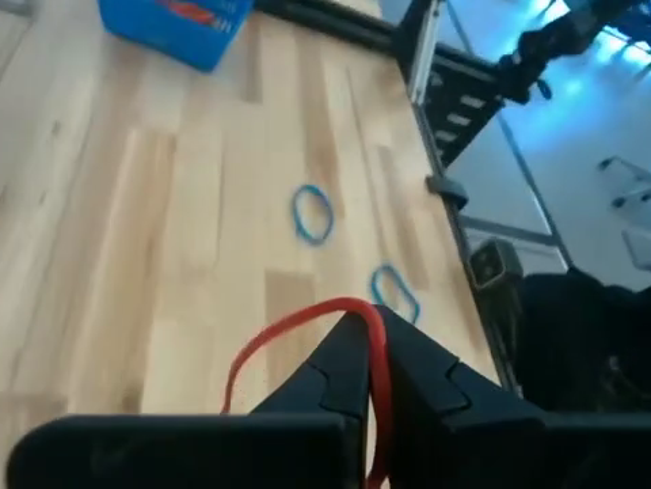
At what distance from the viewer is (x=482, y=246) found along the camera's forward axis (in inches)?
18.58

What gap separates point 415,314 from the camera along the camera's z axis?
1.410 feet

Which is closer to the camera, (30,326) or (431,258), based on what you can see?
(30,326)

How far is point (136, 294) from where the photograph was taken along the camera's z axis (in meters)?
0.333

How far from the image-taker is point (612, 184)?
2911 millimetres

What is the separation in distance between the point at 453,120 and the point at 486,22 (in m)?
3.324

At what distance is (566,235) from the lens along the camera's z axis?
230.9cm

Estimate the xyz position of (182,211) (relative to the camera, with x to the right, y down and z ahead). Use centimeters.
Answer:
(-12.7, -2.9, 39.2)

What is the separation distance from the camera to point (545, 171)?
2.628 m

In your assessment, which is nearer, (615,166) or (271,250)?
(271,250)

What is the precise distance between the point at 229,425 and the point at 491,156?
8.767 feet

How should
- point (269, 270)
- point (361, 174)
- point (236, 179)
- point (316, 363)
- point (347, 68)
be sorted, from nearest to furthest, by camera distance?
point (316, 363), point (269, 270), point (236, 179), point (361, 174), point (347, 68)

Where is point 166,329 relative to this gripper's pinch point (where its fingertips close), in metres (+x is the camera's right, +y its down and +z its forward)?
(-0.130, 0.043, 0.217)

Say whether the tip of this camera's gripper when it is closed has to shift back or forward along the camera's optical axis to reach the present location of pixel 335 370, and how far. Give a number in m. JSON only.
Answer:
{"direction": "back", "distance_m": 0.038}

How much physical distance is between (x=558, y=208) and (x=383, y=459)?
8.834 ft

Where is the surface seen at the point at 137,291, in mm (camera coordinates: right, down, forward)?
(-143, 36, 334)

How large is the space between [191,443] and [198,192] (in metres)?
0.397

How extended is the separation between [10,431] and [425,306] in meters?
0.343

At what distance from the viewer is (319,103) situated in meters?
0.570

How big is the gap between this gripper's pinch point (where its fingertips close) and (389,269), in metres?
0.346

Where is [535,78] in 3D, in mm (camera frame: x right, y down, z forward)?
(380, -301, 788)

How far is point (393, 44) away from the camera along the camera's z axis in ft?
2.355

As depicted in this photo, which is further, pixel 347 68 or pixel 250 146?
pixel 347 68

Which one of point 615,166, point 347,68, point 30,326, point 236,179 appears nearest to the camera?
point 30,326

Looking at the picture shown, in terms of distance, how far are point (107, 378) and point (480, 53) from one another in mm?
3409

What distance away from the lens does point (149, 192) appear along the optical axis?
390 millimetres

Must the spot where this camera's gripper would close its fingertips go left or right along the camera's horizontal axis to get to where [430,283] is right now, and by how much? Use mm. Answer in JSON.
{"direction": "right", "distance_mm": 100}
